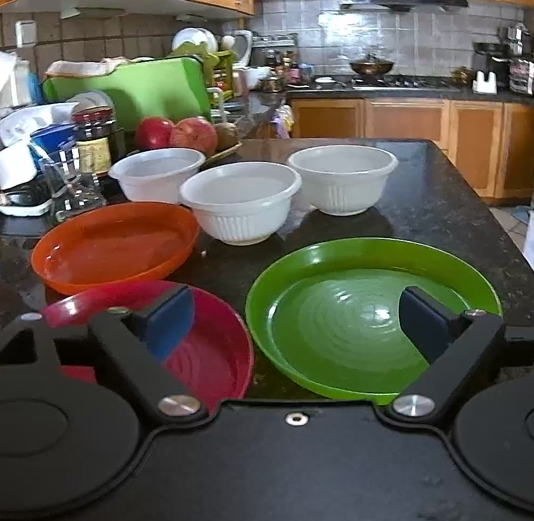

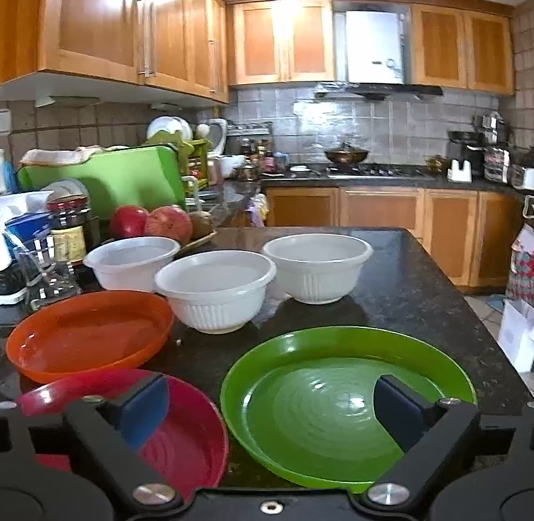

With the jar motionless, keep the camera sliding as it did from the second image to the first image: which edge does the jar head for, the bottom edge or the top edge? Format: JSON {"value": "the top edge"}
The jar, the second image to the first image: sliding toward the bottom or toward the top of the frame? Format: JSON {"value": "toward the top"}
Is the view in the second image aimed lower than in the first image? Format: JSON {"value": "no"}
